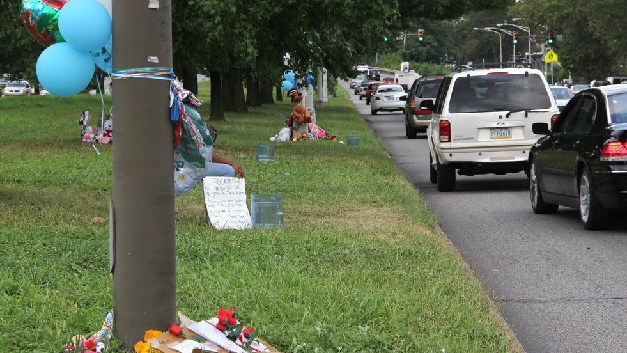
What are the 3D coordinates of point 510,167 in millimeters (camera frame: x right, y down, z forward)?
(3088, -145, 15528)

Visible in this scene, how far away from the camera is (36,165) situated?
597 inches

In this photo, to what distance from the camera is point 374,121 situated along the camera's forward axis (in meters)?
43.6

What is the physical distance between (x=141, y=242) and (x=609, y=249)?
20.9 feet

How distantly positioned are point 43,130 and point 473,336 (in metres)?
20.3

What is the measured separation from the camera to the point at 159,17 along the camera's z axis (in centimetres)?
482

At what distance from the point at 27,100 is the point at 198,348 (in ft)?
123

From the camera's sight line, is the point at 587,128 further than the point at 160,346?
Yes

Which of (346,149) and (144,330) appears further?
(346,149)

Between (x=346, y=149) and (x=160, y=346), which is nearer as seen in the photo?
(x=160, y=346)

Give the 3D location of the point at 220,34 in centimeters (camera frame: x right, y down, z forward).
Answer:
(-180, -272, 1907)

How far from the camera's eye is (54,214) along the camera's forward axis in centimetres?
978

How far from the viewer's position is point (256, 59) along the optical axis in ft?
74.0

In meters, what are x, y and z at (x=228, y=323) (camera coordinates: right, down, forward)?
(-0.41, 0.72, 4.82)

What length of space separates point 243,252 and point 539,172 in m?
6.03

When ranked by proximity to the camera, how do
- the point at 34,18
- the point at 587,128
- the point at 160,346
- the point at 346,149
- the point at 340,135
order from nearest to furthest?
1. the point at 160,346
2. the point at 34,18
3. the point at 587,128
4. the point at 346,149
5. the point at 340,135

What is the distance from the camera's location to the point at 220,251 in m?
7.98

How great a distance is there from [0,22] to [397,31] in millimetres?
34923

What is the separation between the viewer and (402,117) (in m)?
47.0

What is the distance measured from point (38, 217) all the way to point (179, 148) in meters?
2.74

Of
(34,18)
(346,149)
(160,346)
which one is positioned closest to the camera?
(160,346)

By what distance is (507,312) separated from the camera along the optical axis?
7.19m

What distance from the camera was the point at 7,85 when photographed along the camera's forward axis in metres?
77.7
